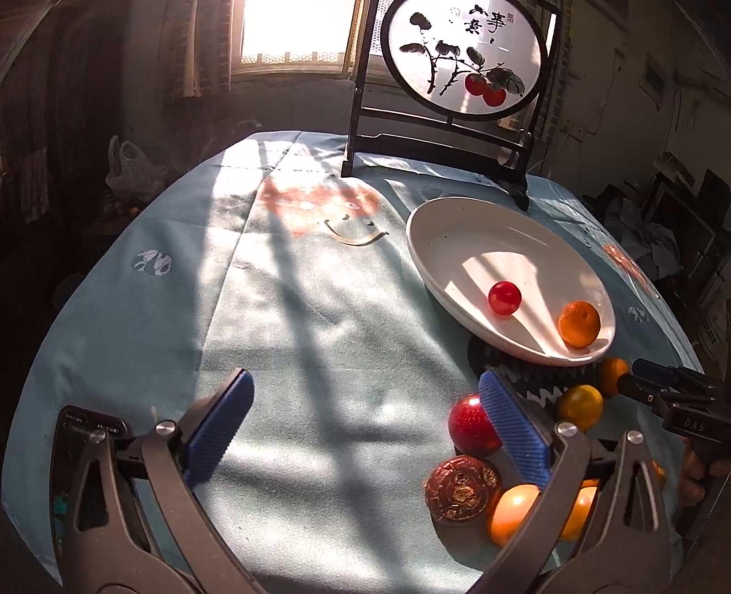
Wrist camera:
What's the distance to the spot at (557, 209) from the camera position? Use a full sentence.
The z-distance from the camera to the spot at (557, 209) is 48.6cm.
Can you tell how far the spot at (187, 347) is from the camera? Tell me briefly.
From the lens, the spot at (187, 347) is about 17.0cm away.
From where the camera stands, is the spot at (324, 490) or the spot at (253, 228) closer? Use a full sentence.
In this photo, of the spot at (324, 490) and the spot at (253, 228), the one closer to the camera is the spot at (324, 490).
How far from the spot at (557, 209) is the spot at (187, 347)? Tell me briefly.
The spot at (187, 347) and the spot at (557, 209) are 66.3cm apart.
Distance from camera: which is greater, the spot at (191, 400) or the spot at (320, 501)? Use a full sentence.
Given the spot at (191, 400) and the spot at (320, 501), the farther one from the lens is the spot at (191, 400).
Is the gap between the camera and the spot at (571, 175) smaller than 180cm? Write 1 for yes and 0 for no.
1
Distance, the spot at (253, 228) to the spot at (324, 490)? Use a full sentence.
A string stretched from the spot at (253, 228) to the spot at (324, 490) would measure 25.2cm.
